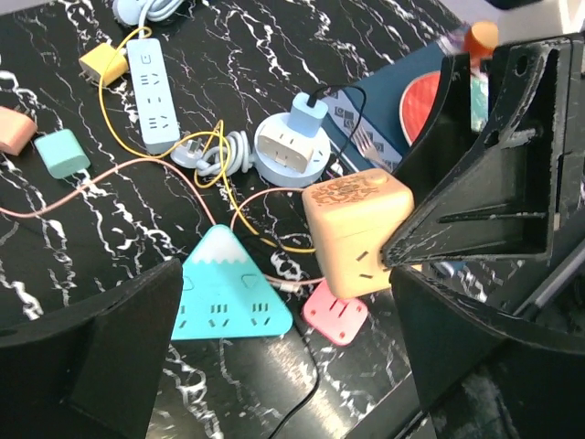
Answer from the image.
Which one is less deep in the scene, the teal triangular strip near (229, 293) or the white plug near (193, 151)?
The teal triangular strip.

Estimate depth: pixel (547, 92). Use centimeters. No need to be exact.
About 15 centimeters.

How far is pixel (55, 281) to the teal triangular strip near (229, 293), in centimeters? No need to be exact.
About 19 centimeters.

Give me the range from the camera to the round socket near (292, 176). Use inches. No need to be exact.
About 17 inches.

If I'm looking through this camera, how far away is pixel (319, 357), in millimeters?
About 393 millimeters.

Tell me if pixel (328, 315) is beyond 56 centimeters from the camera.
No.

